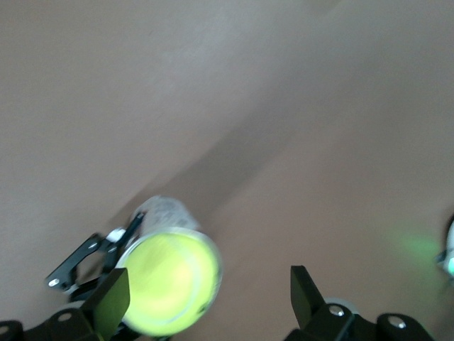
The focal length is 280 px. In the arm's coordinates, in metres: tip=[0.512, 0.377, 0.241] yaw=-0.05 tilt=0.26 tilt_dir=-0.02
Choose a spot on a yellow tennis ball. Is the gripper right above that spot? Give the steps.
Yellow tennis ball: pixel (172, 264)
Going straight down, the gripper lands at: (194, 235)
Error right in the picture ~ -0.019 m
Error up in the picture ~ -0.022 m
Picture right, in the arm's axes = (cos(yaw), sin(yaw)) = (cos(-0.05), sin(-0.05)) = (0.999, -0.050)
Picture up, in the arm's axes = (-sin(yaw), cos(yaw)) = (0.050, 0.999)
Move = error right * picture right + error up * picture up = -0.019 * (0.999, -0.050) + (-0.022) * (0.050, 0.999) = (-0.020, -0.021) m
Target = tip + move = (0.512, 0.377) + (-0.020, -0.021) = (0.492, 0.356) m
Distance to move = sqrt((-0.020)**2 + (-0.021)**2) = 0.029 m
Lined up (within 0.02 m)? 0.029 >= 0.02, so no
